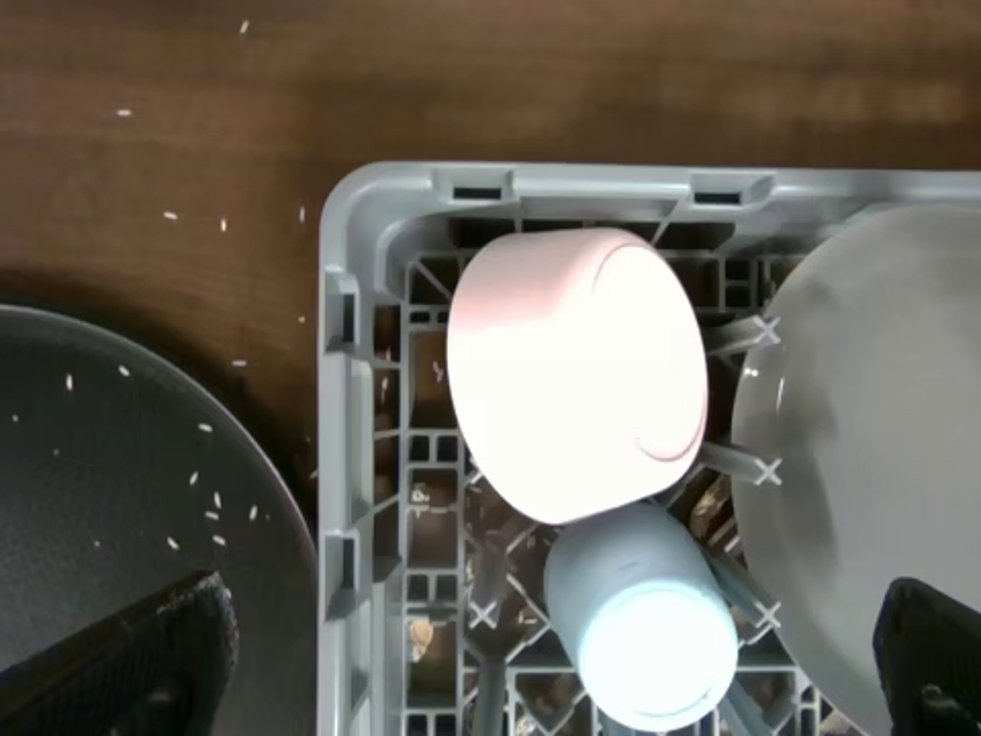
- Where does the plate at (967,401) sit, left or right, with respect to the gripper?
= right
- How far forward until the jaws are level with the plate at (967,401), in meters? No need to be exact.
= 0.12
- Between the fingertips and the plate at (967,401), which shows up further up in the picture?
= the plate at (967,401)
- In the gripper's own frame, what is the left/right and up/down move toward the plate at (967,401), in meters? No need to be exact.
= right 0.14 and down 0.03
